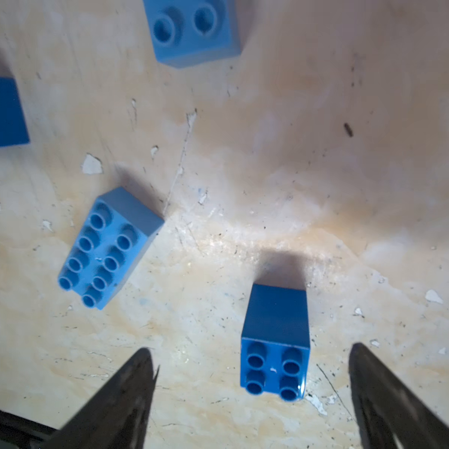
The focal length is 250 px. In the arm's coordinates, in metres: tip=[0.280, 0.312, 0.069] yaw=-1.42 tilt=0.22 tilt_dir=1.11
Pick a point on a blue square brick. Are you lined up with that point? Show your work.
Blue square brick: pixel (274, 342)
Going straight down, the gripper lands at: (269, 276)
Offset right in the image ≈ 0.008 m
Offset up in the image ≈ -0.009 m
Image right, in the arm's axes = (cos(yaw), sin(yaw)) = (cos(-1.42), sin(-1.42)) = (0.150, -0.989)
Image up, in the arm's axes = (-sin(yaw), cos(yaw)) = (0.989, 0.150)
Move = offset right · image right + offset up · image up = 0.008 · (0.150, -0.989) + (-0.009) · (0.989, 0.150) = (-0.008, -0.009) m
Target = tip + move = (0.280, 0.312) + (-0.008, -0.009) = (0.272, 0.303) m
Distance to move = √((-0.008)² + (-0.009)²) = 0.012 m
Lined up (within 0.02 m)? 0.012 < 0.02, so yes
